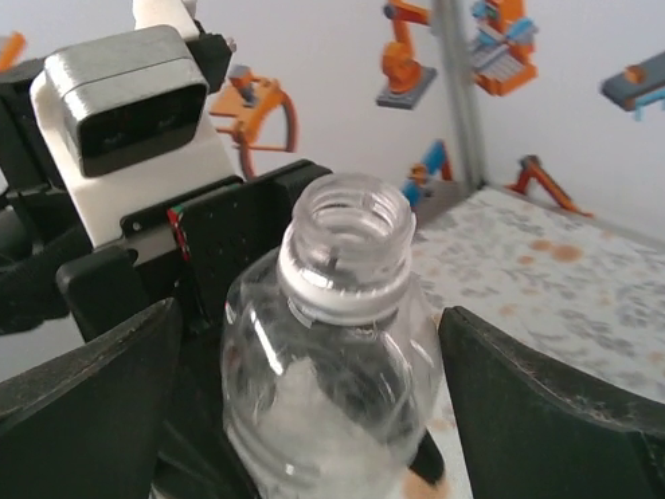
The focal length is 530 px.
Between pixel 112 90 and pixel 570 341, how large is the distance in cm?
62.3

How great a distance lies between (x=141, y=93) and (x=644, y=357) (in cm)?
62.0

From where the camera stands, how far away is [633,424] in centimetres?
6.7

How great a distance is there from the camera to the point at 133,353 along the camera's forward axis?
0.357 feet

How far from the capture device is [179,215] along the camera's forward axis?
0.179m

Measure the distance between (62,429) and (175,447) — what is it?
0.095 metres

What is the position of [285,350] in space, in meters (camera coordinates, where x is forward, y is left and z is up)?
(0.136, 0.012, -0.026)

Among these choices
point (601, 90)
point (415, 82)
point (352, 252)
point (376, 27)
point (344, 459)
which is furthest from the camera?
point (415, 82)

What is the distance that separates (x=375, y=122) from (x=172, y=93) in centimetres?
74.3

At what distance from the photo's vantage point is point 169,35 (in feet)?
0.521

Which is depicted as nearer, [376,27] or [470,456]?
[470,456]

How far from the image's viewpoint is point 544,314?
2.243ft

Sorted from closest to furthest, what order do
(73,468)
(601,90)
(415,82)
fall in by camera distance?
(73,468) → (601,90) → (415,82)

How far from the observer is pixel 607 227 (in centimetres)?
79.5

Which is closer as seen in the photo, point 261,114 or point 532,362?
point 532,362

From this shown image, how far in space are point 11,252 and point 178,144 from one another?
5.23 inches

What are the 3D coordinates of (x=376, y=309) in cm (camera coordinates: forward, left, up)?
(12.4, -1.0, -1.4)

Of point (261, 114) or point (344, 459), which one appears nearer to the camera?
point (344, 459)

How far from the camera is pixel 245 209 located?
0.194 metres

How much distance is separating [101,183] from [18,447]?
12.6 cm

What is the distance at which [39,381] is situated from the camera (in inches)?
3.42

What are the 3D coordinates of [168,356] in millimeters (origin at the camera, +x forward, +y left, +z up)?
(135, 42, -28)

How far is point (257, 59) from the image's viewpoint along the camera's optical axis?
72.7 cm
